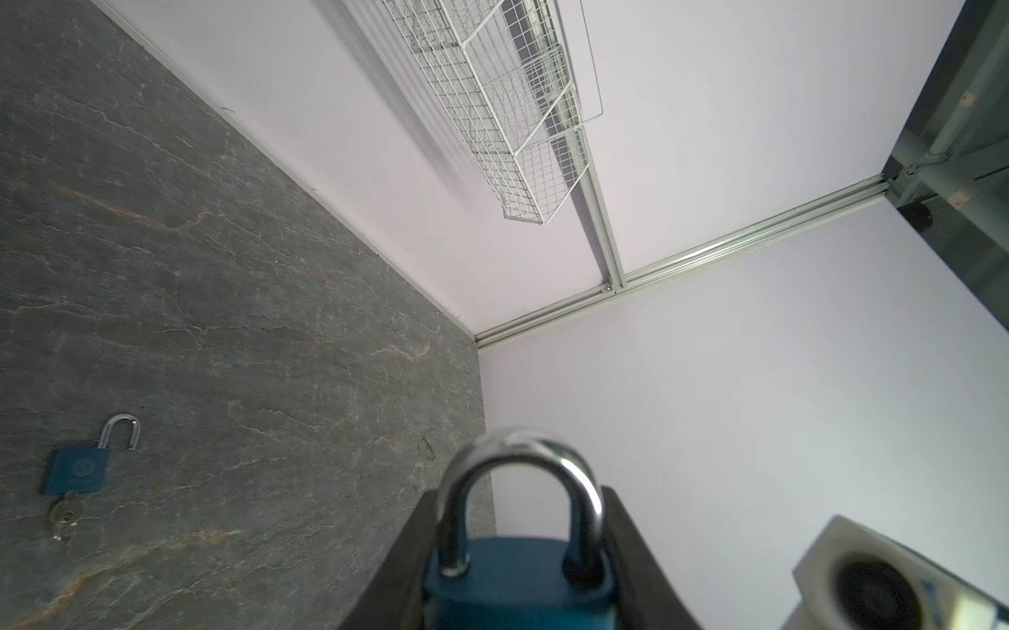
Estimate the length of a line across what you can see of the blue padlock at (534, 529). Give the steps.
Actual size ≈ 3.3 cm
Edges: (437, 529), (603, 529)
Apparent size = 603 − 437 = 166 px
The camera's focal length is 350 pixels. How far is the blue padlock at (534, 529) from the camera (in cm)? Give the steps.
Depth = focal length × actual size / apparent size = 350 × 3.3 / 166 = 7.0 cm
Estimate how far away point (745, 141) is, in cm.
60.9
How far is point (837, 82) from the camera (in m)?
0.55
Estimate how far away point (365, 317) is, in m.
0.54
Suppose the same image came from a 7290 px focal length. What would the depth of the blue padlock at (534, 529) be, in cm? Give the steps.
Depth = focal length × actual size / apparent size = 7290 × 3.3 / 166 = 144.9 cm
